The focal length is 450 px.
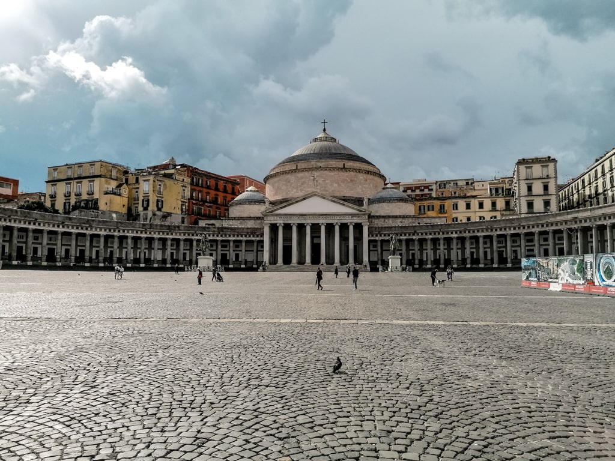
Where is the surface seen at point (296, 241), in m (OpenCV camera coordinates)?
(-1.60, 1.52, 65.31)

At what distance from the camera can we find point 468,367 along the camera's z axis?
6.80 metres

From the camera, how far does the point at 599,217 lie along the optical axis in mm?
49875

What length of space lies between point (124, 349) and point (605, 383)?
738 centimetres

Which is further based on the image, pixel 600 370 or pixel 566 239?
pixel 566 239

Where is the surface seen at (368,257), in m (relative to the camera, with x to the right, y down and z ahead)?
(9.21, 4.04, 68.44)

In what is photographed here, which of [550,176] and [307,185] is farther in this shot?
[307,185]

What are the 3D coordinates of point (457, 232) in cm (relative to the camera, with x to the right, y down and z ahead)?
(2163, 30, 6512)

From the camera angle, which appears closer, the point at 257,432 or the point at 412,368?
the point at 257,432

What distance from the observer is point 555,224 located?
55.6 m

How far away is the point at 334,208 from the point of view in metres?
65.4

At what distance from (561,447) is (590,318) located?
34.4 ft

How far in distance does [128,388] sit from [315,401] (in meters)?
2.32

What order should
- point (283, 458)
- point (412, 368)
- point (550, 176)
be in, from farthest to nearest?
1. point (550, 176)
2. point (412, 368)
3. point (283, 458)

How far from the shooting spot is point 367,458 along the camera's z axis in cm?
374

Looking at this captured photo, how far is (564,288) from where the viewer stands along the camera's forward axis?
25.1 m

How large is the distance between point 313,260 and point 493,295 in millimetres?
48589

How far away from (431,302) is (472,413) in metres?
12.8

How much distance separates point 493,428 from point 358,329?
591 cm

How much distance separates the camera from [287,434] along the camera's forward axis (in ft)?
13.8

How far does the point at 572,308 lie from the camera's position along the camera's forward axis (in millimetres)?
15586

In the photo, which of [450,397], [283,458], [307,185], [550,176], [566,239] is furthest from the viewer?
[307,185]

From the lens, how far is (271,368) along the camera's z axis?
6.59m
